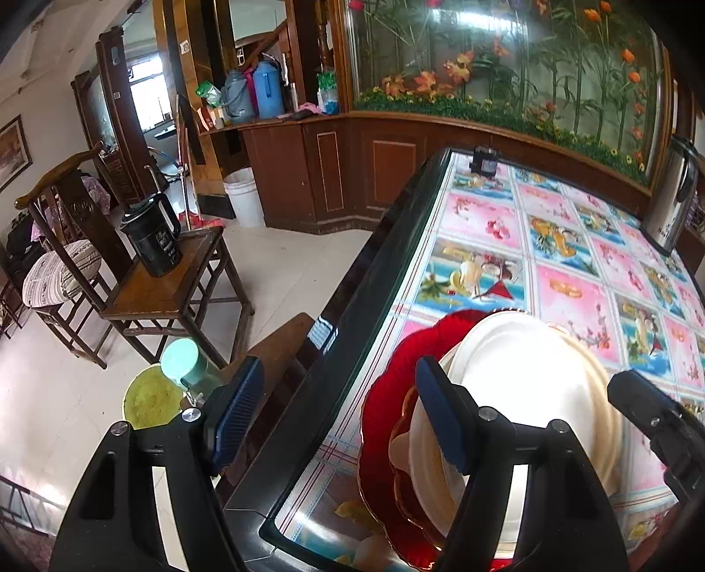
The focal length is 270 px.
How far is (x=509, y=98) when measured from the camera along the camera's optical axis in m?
0.850

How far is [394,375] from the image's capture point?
0.164m

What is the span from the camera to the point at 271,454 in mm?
167

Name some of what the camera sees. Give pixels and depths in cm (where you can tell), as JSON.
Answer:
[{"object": "small dark jar", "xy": [484, 160], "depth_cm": 46.1}, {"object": "cream plate", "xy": [595, 397]}, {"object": "black kettle", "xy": [155, 237], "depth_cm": 69.9}, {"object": "steel thermos", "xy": [670, 193]}, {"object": "white bowl", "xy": [524, 364], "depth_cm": 12.8}, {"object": "red scalloped plate", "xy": [396, 378], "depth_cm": 16.3}]

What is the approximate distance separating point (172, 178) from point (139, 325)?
3.187 meters

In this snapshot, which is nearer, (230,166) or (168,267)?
(168,267)

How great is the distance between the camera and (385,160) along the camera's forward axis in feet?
4.282

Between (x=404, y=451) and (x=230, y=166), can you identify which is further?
(x=230, y=166)

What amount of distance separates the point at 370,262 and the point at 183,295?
2.001ft

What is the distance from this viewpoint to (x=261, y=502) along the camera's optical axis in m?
0.137

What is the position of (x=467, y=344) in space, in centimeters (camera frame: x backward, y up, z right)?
(-11.1, -2.5, 5.8)

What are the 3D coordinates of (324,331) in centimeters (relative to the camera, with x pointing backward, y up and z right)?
(-25.1, -4.0, -1.4)

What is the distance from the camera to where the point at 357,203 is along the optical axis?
1.569m

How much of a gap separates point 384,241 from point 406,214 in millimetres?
75

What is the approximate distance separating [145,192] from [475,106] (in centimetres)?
340.8

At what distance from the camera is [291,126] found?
3.938 ft

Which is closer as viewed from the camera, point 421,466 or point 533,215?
point 421,466

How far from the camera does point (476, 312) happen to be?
0.200 m
